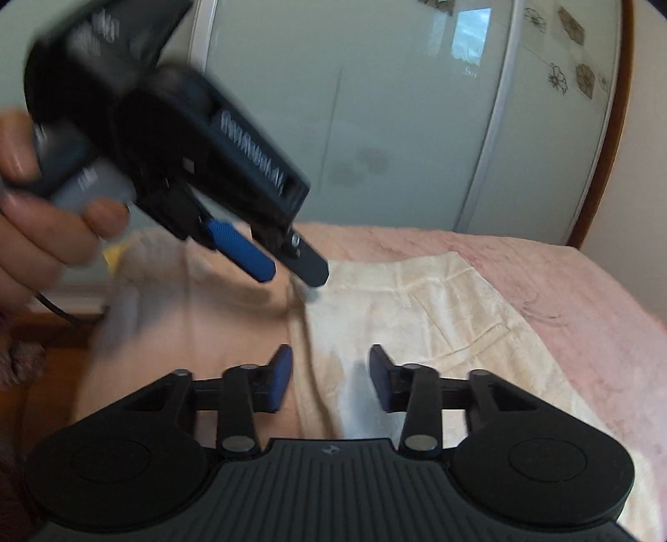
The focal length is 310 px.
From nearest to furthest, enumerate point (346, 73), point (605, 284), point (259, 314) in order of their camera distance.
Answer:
point (259, 314) < point (605, 284) < point (346, 73)

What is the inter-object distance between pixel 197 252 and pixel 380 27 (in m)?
0.694

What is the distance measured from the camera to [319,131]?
0.678 metres

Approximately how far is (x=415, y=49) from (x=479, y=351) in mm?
755

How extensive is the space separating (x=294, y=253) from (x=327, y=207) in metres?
0.643

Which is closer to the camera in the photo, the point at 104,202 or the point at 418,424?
the point at 418,424

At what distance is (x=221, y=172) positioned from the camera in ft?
0.371

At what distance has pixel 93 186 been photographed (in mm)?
98

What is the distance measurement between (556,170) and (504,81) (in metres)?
0.516

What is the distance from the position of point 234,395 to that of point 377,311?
17.2 cm

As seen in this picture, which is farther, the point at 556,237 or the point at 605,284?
the point at 556,237

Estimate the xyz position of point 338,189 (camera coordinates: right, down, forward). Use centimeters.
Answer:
(0.1, -24.2, 77.3)

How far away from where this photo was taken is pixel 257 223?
0.142m

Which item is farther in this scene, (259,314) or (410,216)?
(410,216)

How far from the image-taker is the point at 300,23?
20.24 inches

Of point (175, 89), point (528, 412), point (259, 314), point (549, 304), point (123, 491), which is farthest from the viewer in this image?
point (549, 304)

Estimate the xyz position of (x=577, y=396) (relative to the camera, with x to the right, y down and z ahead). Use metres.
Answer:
(0.200, 0.094, 0.191)

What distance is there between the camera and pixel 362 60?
1.966 ft

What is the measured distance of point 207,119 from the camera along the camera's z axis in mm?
95

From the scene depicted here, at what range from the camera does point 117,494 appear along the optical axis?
0.036 metres

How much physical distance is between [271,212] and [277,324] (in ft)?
0.355

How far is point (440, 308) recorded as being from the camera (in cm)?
25.9

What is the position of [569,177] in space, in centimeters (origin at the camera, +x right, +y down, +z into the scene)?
(104.4, -48.0, 106.4)
